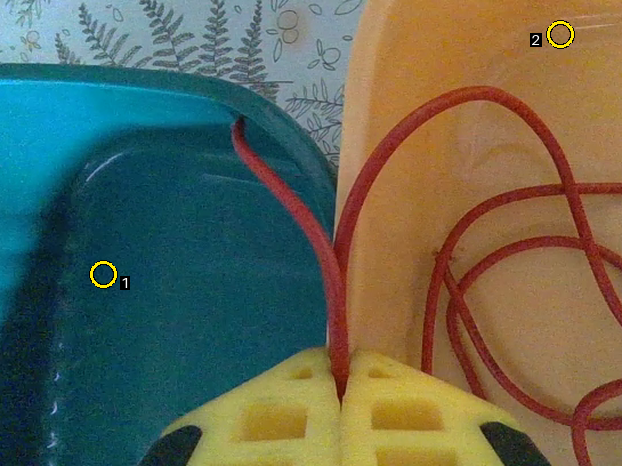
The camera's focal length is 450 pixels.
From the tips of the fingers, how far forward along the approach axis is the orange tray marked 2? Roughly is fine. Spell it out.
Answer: Seven centimetres.
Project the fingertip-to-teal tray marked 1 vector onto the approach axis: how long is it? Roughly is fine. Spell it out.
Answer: Ten centimetres.
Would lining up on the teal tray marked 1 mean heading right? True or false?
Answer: False.
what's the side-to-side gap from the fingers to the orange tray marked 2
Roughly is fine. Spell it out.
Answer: Right seven centimetres.
